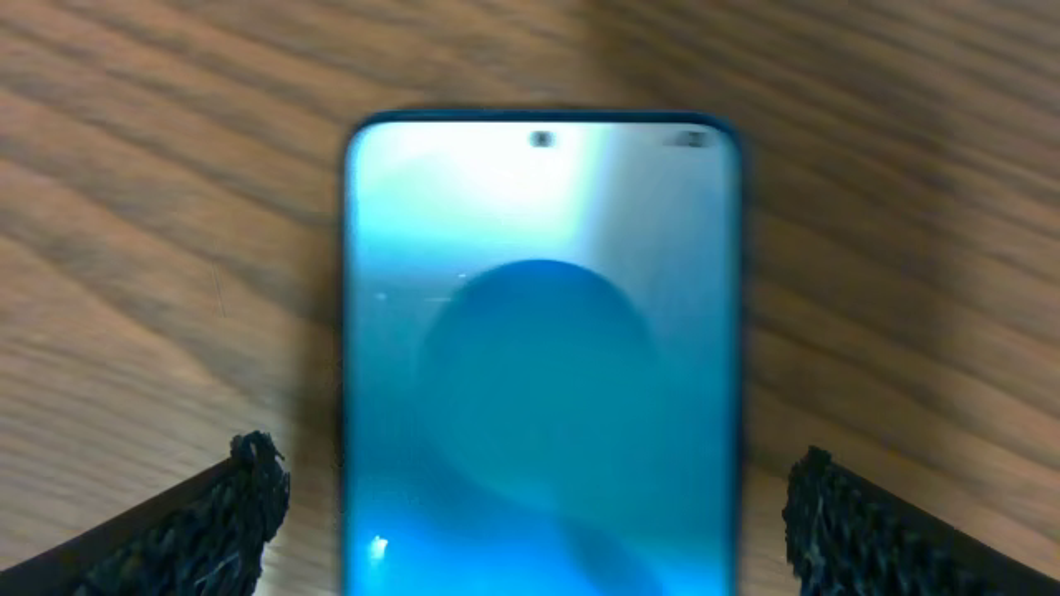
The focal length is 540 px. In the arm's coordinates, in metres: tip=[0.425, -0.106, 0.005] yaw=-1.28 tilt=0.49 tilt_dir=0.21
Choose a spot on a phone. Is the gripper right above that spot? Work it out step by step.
Phone: at (542, 229)
Spot straight below the gripper: (527, 479)
Error right in the picture ≈ 0.002 m
Error up in the picture ≈ 0.046 m
Picture right, in the arm's axes = (cos(yaw), sin(yaw)) = (cos(-1.28), sin(-1.28)) = (0.287, -0.958)
Picture up, in the arm's axes = (-sin(yaw), cos(yaw)) = (0.958, 0.287)
Move = error right × picture right + error up × picture up = 0.002 × (0.287, -0.958) + 0.046 × (0.958, 0.287) = (0.045, 0.011) m
New position = tip + move = (0.425, -0.106) + (0.045, 0.011) = (0.470, -0.095) m
Length of the move = √(0.045² + 0.011²) = 0.046 m
Lined up (within 0.02 m)? 0.046 ≥ 0.02, so no
